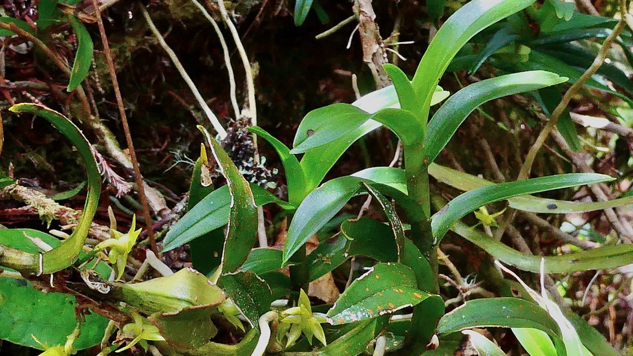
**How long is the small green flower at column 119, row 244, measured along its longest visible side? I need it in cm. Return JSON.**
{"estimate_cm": 2.1}

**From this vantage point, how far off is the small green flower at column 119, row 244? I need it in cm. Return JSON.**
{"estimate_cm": 22.5}

